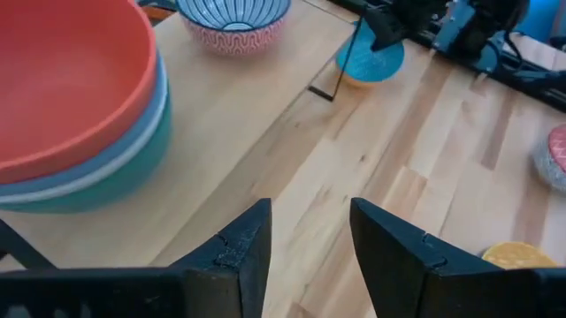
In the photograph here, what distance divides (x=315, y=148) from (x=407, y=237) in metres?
0.39

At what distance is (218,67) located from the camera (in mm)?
327

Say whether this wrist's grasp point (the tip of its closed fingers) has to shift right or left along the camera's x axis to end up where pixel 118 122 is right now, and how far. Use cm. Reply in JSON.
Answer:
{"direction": "left", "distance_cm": 9.8}

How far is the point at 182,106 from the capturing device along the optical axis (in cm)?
29.5

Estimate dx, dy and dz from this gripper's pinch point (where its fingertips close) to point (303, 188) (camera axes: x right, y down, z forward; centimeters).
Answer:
(1.7, 2.1, 31.8)

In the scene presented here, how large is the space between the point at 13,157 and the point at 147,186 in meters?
0.09

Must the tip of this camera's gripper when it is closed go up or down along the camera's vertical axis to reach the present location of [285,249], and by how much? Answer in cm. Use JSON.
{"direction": "down", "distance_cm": 9.8}

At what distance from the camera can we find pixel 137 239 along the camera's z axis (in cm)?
22.7

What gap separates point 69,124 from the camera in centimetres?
21.0

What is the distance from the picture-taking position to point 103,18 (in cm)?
19.8

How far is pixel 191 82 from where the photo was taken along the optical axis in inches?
12.27

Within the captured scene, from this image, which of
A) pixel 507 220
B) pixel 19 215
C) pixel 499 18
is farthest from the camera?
pixel 499 18

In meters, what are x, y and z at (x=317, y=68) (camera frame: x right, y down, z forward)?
(0.038, -0.112, 0.342)

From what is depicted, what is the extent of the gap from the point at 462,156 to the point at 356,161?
0.622ft

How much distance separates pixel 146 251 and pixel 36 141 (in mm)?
110

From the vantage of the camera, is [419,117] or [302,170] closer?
[302,170]

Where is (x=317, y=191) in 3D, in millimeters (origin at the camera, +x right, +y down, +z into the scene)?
(48, 44, 427)

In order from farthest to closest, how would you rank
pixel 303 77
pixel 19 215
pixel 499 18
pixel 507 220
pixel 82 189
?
pixel 499 18 > pixel 507 220 > pixel 303 77 > pixel 19 215 > pixel 82 189

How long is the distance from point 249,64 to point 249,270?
303mm

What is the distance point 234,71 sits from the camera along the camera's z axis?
12.80 inches

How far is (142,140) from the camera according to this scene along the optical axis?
7.06 inches

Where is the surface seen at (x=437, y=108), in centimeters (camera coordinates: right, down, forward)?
(28.4, -10.1, 53.2)

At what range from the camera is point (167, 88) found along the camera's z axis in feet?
0.69

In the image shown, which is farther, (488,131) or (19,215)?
(488,131)

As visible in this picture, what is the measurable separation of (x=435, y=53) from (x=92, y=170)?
0.67 m

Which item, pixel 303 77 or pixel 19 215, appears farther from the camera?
pixel 303 77

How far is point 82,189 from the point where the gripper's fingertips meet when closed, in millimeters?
143
